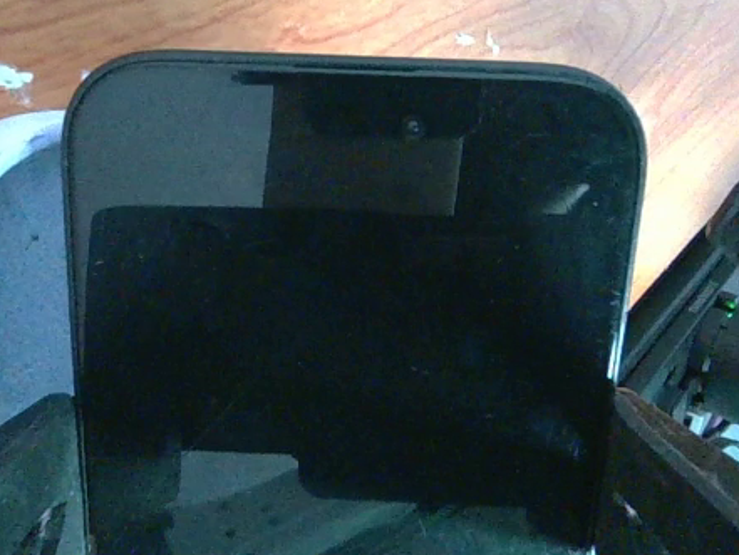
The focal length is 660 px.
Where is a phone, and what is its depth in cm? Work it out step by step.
Position in the image: (349, 267)
Edge pixels: (72, 321), (622, 321)
Span in pixels = 622 − 72 = 550 px
Real span ≈ 6.9 cm
Distance from the camera = focal length × real span ÷ span in pixels = 660 × 6.9 ÷ 550 = 8.3 cm
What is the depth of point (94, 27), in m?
0.095
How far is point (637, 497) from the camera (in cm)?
7.8
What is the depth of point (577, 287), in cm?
8.1
